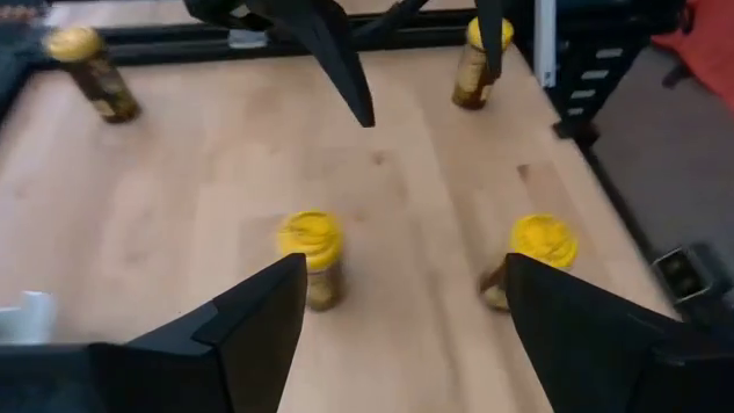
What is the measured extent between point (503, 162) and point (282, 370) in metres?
0.431

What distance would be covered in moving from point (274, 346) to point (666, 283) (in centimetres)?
42.7

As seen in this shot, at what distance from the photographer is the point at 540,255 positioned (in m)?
0.271

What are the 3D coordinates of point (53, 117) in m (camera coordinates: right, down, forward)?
(-0.406, -0.115, 0.486)

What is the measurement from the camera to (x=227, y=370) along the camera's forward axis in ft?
0.197

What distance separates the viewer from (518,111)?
515 millimetres

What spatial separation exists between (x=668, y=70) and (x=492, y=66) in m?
2.419

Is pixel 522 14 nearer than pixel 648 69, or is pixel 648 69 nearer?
pixel 522 14

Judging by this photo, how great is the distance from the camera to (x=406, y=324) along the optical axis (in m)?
0.348

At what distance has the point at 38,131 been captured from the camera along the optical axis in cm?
47.2

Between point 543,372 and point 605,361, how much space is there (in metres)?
0.024

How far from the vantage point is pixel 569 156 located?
472mm

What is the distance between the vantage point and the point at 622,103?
69.97 inches

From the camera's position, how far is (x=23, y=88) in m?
0.515

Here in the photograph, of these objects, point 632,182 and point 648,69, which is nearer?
point 632,182

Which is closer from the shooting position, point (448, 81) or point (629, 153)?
point (448, 81)

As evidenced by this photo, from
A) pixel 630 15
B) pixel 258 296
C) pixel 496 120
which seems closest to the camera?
pixel 258 296

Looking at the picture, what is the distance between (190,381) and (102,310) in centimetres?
38.0

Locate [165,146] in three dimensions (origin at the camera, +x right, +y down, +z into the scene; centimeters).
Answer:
(-24.9, -7.4, 46.3)

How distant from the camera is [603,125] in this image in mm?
1692

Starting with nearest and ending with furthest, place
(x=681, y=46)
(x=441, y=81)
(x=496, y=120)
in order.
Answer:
(x=496, y=120), (x=441, y=81), (x=681, y=46)

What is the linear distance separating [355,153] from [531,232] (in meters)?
0.244

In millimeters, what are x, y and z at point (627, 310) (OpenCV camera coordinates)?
(49, 20, 70)
